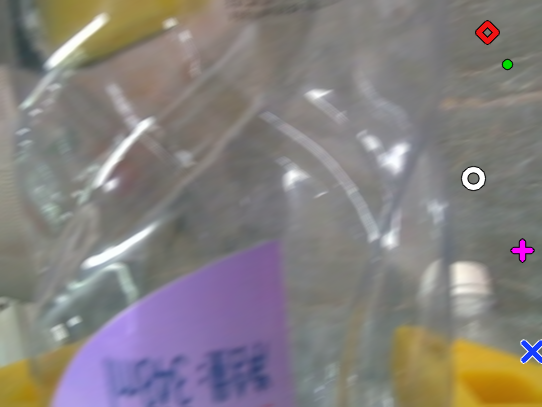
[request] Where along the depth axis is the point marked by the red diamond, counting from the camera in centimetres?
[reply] 33.9 centimeters
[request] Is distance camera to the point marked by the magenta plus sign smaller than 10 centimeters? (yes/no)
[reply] No
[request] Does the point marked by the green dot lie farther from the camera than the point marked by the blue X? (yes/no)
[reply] Yes
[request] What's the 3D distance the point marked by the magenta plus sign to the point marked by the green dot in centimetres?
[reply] 15.4 centimeters
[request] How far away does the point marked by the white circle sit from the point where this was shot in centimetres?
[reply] 29.1 centimeters
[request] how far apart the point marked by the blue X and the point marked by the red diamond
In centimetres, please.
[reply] 25.3 centimeters
